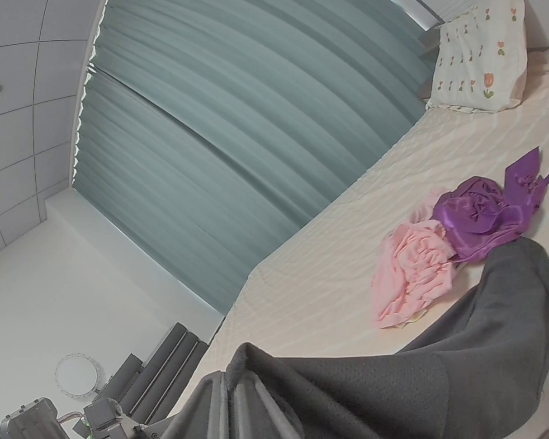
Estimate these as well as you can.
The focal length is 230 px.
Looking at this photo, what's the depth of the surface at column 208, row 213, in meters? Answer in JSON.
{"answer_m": 2.18}

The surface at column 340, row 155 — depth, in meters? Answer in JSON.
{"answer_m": 1.65}

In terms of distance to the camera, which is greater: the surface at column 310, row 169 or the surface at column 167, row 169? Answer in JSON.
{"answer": "surface at column 167, row 169"}

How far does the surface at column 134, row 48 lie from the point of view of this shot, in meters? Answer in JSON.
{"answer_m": 1.55}

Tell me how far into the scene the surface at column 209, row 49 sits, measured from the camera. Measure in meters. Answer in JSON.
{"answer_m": 1.48}

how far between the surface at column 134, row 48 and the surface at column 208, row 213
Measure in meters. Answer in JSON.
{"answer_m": 1.64}

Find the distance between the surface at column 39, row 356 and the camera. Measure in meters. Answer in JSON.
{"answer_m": 1.38}

